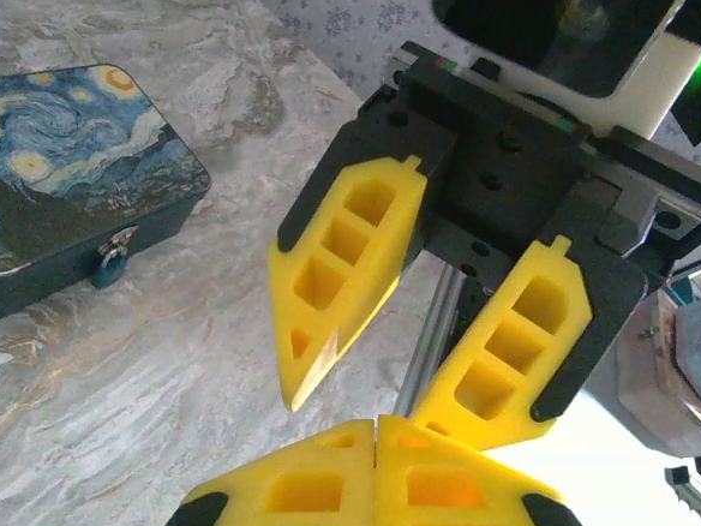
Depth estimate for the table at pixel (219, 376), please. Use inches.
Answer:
15.4 in
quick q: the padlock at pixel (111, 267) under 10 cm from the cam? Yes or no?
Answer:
no
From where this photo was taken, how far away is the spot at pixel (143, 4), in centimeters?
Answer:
54.8 cm
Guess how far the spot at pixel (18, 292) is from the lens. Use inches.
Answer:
11.9 in
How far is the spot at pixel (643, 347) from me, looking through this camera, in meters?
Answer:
0.779 m
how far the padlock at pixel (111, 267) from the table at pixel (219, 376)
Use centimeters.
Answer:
12.0 cm
